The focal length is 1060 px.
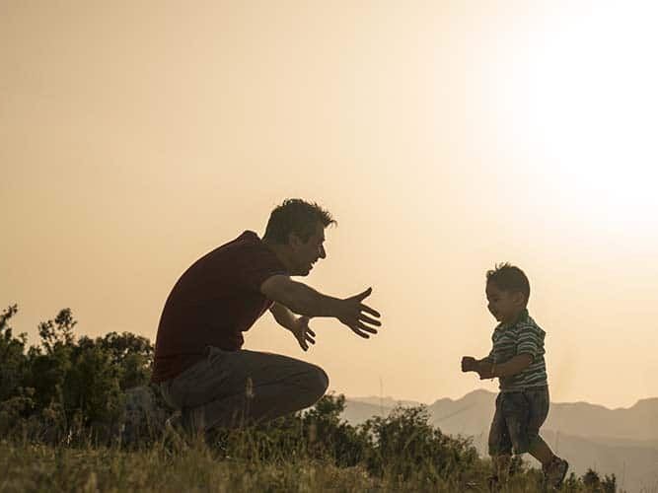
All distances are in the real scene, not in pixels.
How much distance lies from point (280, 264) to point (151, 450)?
1.79 m

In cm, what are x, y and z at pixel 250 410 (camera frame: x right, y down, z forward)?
(-60, 126, 813)

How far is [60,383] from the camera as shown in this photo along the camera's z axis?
3429 cm

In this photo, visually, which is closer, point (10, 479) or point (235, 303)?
point (10, 479)

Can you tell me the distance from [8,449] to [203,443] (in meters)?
1.28

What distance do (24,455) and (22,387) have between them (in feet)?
92.1

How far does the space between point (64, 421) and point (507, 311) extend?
396 centimetres

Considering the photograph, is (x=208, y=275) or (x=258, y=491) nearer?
(x=258, y=491)

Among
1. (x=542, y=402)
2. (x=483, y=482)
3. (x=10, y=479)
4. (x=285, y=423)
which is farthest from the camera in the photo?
(x=285, y=423)

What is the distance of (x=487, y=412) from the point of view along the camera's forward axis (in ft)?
31.2

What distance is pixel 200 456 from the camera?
5957mm

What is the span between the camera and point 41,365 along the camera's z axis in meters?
36.1

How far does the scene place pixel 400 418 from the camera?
28274mm

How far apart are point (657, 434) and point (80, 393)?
26717 millimetres

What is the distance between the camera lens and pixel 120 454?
6934mm

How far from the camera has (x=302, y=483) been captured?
6013 mm

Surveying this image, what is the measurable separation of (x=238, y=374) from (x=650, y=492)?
10.4 ft

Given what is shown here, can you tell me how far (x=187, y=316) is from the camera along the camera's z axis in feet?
27.0

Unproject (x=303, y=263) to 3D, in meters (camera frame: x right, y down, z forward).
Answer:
(-0.21, 0.14, 8.51)

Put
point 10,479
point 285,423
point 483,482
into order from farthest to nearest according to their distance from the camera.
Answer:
point 285,423 > point 483,482 > point 10,479

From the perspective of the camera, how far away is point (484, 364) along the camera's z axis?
8.94m

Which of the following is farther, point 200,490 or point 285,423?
point 285,423

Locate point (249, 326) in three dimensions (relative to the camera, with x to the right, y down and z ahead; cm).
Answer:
(-64, 64, 848)
